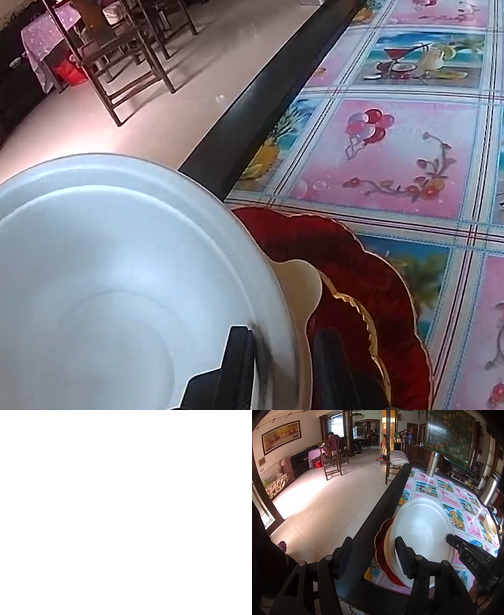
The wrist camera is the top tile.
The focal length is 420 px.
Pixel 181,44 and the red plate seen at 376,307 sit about 3.3 metres from each other.
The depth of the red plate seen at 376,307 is 0.2 metres.
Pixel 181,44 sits 3.2 metres from the camera.
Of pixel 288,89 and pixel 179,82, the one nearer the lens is pixel 288,89.
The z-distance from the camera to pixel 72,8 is 2.7 metres.
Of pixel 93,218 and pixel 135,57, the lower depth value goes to pixel 93,218.
